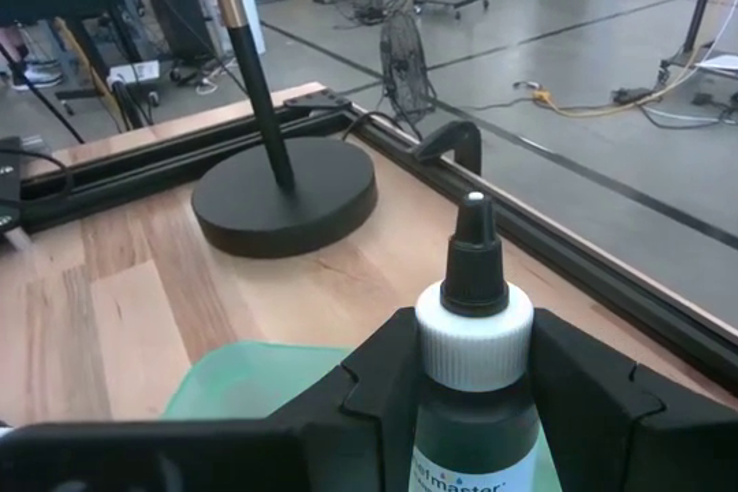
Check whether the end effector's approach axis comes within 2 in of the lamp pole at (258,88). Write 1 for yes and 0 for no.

0

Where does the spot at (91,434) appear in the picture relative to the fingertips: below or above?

Below.

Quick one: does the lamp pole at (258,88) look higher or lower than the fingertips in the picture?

Higher.

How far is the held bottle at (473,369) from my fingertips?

About 0.7 in.

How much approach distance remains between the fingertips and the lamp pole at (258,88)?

About 9.8 in.

